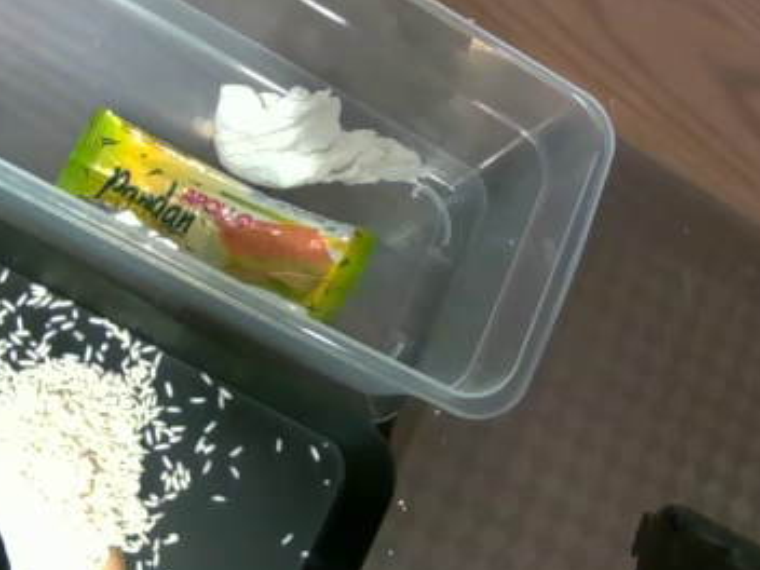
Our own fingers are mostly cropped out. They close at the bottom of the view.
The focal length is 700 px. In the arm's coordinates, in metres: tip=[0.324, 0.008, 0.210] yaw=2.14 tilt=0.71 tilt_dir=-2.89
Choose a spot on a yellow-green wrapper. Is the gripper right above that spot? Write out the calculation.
Yellow-green wrapper: at (214, 212)
Spot straight below the gripper: (182, 479)
Offset right in the image ≈ 0.007 m
Offset up in the image ≈ 0.115 m
Image right, in the arm's axes = (cos(yaw), sin(yaw)) = (cos(2.14), sin(2.14)) = (-0.539, 0.842)
Image up, in the arm's axes = (-sin(yaw), cos(yaw)) = (-0.842, -0.539)
Move = offset right × image right + offset up × image up = 0.007 × (-0.539, 0.842) + 0.115 × (-0.842, -0.539) = (-0.101, -0.056) m
Goal = tip + move = (0.324, 0.008) + (-0.101, -0.056) = (0.223, -0.048) m
Distance to move = √((-0.101)² + (-0.056)²) = 0.115 m
Lined up (within 0.02 m)? 0.115 ≥ 0.02, so no
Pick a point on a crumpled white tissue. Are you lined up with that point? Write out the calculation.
Crumpled white tissue: at (301, 137)
Spot straight below the gripper: (182, 479)
Offset right in the image ≈ 0.041 m
Offset up in the image ≈ 0.145 m
Image right, in the arm's axes = (cos(yaw), sin(yaw)) = (cos(2.14), sin(2.14)) = (-0.539, 0.842)
Image up, in the arm's axes = (-sin(yaw), cos(yaw)) = (-0.842, -0.539)
Move = offset right × image right + offset up × image up = 0.041 × (-0.539, 0.842) + 0.145 × (-0.842, -0.539) = (-0.144, -0.044) m
Goal = tip + move = (0.324, 0.008) + (-0.144, -0.044) = (0.180, -0.036) m
Distance to move = √((-0.144)² + (-0.044)²) = 0.151 m
Lined up (within 0.02 m)? 0.151 ≥ 0.02, so no
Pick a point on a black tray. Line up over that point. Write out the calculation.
Black tray: at (344, 504)
Spot straight below the gripper: (182, 479)
Offset right in the image ≈ 0.071 m
Offset up in the image ≈ -0.010 m
Image right, in the arm's axes = (cos(yaw), sin(yaw)) = (cos(2.14), sin(2.14)) = (-0.539, 0.842)
Image up, in the arm's axes = (-sin(yaw), cos(yaw)) = (-0.842, -0.539)
Move = offset right × image right + offset up × image up = 0.071 × (-0.539, 0.842) + (-0.010) × (-0.842, -0.539) = (-0.030, 0.065) m
Goal = tip + move = (0.324, 0.008) + (-0.030, 0.065) = (0.294, 0.073) m
Distance to move = √((-0.030)² + 0.065²) = 0.072 m
Already lined up (within 0.02 m)? 0.072 ≥ 0.02, so no
